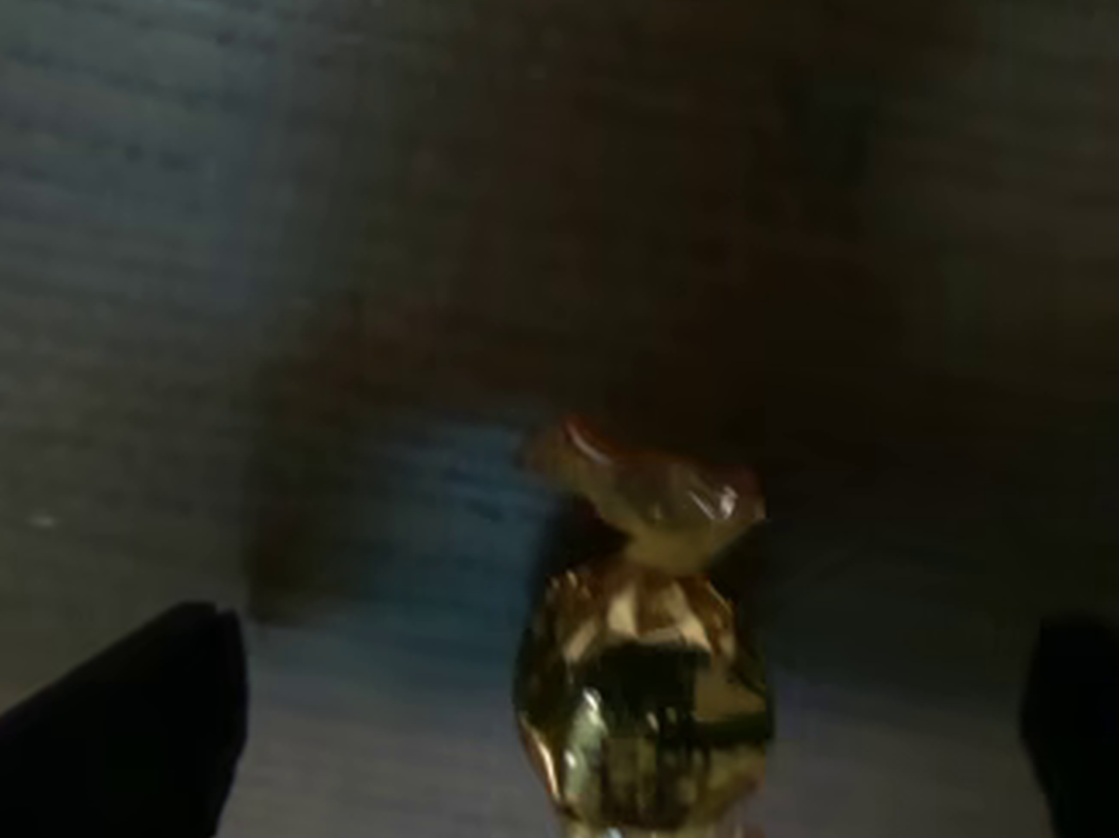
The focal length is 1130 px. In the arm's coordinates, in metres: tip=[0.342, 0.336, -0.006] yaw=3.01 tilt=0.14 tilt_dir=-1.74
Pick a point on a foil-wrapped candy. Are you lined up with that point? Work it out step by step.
Foil-wrapped candy: pixel (640, 667)
Spot straight below the gripper: (652, 613)
Offset right in the image ≈ -0.001 m
Offset up in the image ≈ 0.001 m
Image right, in the arm's axes = (cos(yaw), sin(yaw)) = (cos(3.01), sin(3.01)) = (-0.991, 0.131)
Image up, in the arm's axes = (-sin(yaw), cos(yaw)) = (-0.131, -0.991)
Move = offset right × image right + offset up × image up = -0.001 × (-0.991, 0.131) + 0.001 × (-0.131, -0.991) = (0.001, -0.001) m
Goal = tip + move = (0.342, 0.336) + (0.001, -0.001) = (0.343, 0.335) m
Length of the move = √(0.001² + (-0.001)²) = 0.001 m
Lined up (within 0.02 m)? 0.001 < 0.02, so yes
